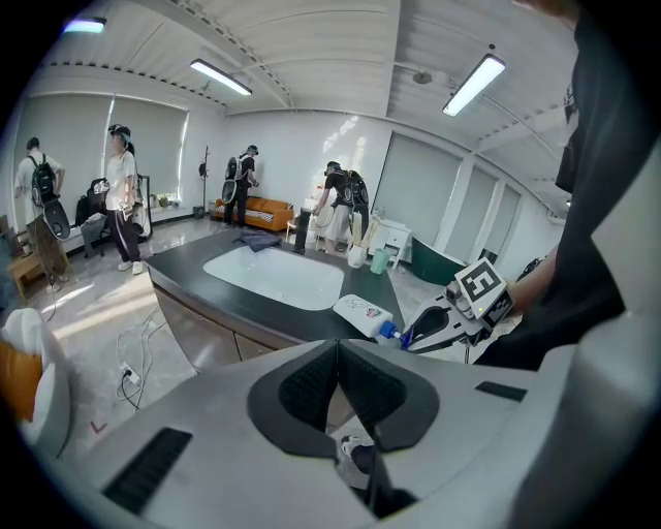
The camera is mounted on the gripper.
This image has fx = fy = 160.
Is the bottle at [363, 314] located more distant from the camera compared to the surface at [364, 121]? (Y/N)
N
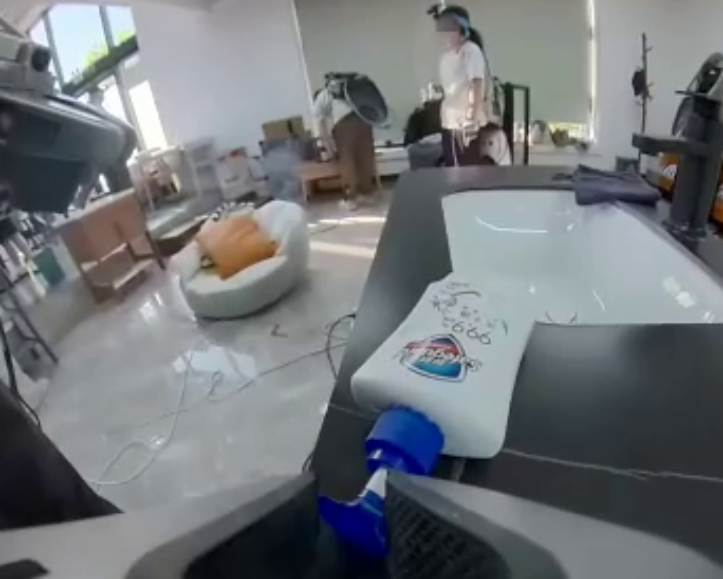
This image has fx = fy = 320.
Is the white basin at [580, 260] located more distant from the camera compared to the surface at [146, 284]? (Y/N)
N
